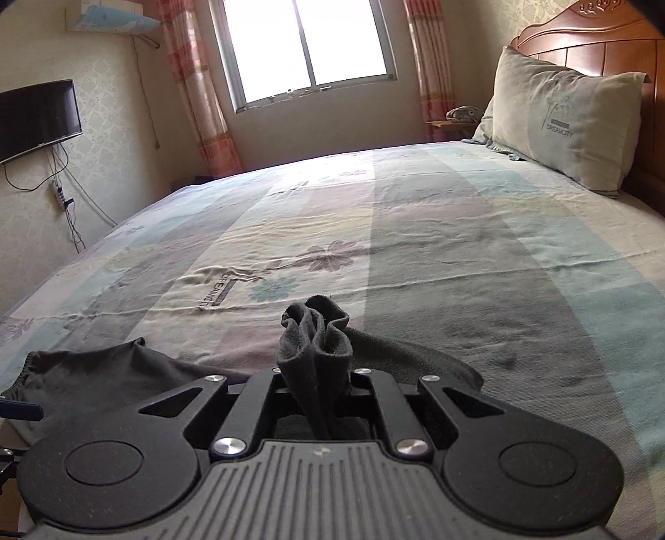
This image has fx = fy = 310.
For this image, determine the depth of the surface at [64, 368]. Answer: 348mm
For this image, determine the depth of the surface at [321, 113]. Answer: 2269mm
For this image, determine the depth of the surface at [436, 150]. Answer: 1188mm
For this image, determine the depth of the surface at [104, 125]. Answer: 1651mm
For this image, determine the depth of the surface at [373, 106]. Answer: 2173mm
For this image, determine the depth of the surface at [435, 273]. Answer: 382mm
